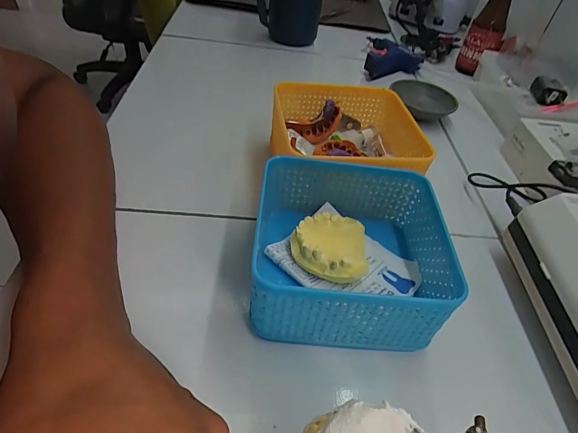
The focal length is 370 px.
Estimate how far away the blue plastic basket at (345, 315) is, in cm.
27.8
